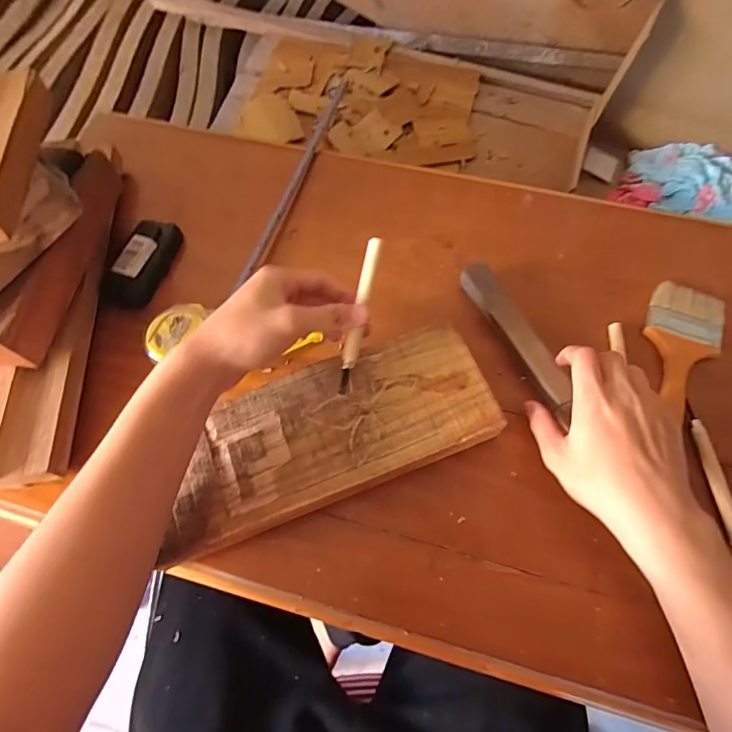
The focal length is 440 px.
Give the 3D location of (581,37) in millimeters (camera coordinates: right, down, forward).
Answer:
(369, -562, 760)

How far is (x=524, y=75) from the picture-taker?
816mm

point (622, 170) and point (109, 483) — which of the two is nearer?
point (109, 483)

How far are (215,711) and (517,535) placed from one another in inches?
12.34

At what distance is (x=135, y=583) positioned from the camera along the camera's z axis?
11.36 inches

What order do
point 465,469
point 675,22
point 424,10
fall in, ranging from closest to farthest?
1. point 465,469
2. point 675,22
3. point 424,10

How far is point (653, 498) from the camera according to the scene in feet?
0.96

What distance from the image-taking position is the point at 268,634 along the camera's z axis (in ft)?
1.46

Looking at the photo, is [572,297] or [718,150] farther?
[718,150]

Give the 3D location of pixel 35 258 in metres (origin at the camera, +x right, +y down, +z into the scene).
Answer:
(-0.282, -0.091, 0.379)

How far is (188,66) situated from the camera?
2.753 ft

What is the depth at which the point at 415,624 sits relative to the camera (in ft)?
1.14

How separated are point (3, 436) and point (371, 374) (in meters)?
0.31

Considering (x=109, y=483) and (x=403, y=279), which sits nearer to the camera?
(x=109, y=483)

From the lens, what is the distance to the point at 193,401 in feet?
1.00

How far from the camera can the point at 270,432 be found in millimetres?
372

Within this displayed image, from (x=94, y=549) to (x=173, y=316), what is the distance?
0.22m

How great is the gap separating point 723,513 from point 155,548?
44.4cm

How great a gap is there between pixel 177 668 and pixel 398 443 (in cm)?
31.2

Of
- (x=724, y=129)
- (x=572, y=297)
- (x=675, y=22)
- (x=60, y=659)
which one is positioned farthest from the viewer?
(x=724, y=129)

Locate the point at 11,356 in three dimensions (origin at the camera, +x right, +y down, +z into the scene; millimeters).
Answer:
(-293, -8, 368)

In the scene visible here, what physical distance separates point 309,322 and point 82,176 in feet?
0.94

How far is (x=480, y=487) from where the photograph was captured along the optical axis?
0.39 m
